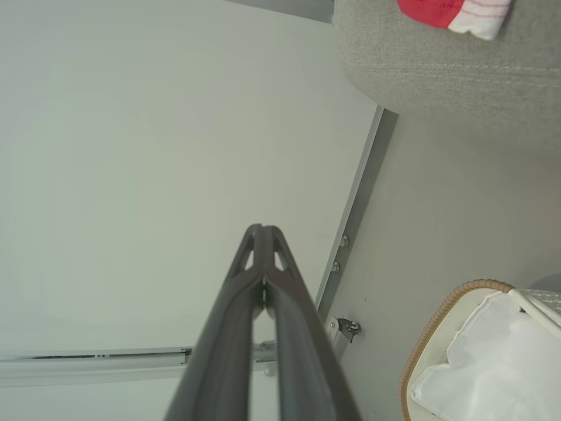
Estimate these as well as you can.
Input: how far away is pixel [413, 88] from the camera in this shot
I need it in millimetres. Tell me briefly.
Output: Its depth is about 253 millimetres.
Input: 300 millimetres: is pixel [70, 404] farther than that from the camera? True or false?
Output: true
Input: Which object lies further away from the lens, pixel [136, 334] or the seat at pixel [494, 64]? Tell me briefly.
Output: pixel [136, 334]
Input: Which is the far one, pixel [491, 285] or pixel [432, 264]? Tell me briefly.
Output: That would be pixel [432, 264].
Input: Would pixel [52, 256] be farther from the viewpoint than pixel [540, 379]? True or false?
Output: true
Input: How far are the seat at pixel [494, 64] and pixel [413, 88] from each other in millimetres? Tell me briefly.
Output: It's about 88 millimetres.
